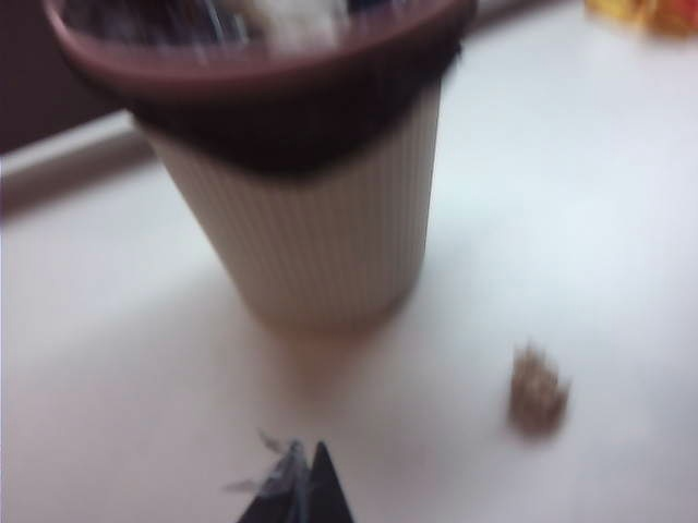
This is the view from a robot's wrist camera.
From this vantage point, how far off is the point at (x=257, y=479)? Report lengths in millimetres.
371mm or so.
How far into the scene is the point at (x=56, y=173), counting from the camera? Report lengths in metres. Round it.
The depth is 0.64m.
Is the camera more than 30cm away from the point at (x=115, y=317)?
yes
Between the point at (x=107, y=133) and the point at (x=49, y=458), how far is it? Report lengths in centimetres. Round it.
roughly 46cm
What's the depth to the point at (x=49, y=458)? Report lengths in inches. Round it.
16in or so.
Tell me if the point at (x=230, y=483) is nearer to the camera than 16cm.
no
